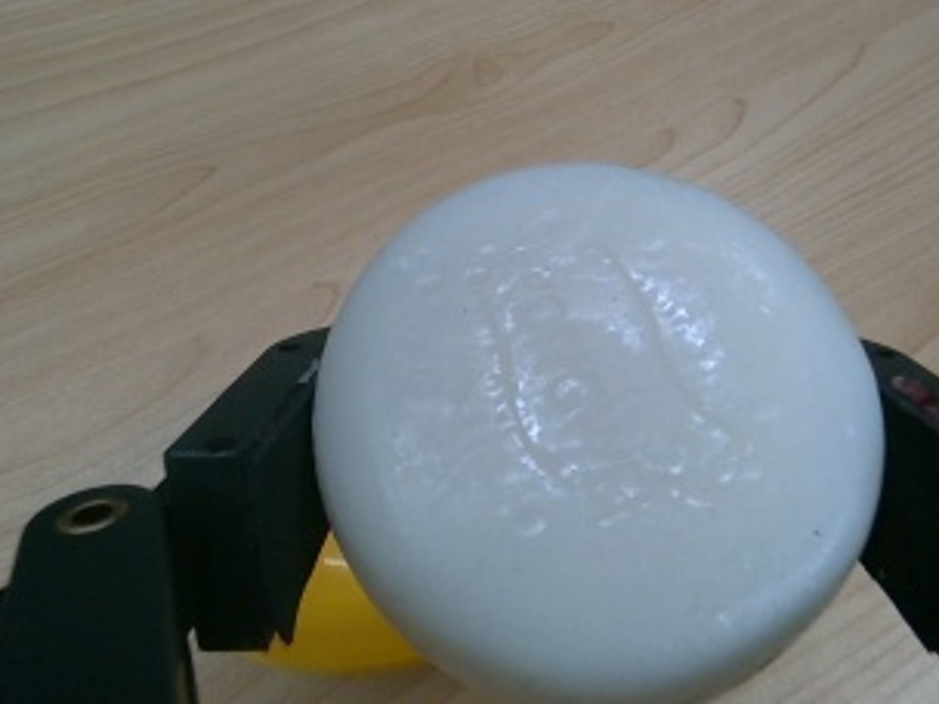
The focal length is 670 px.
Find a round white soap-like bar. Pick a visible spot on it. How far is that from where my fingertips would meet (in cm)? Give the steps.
Where the fingertips would meet: at (567, 378), depth ≈ 11.4 cm
Round white soap-like bar: at (597, 418), depth ≈ 6.9 cm
Forward = object depth - fingertip depth = 6.9 - 11.4 = -4.5 cm
Right of the fingertips ≈ -0.1 cm
Down from the fingertips ≈ 0.1 cm
Distance = sqrt(forward^2 + right^2 + down^2) = sqrt((-4.5)^2 + (-0.1)^2 + 0.1^2) = 4.5 cm
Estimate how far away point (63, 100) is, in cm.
23.7
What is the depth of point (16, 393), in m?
0.191
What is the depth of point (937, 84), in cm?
26.5
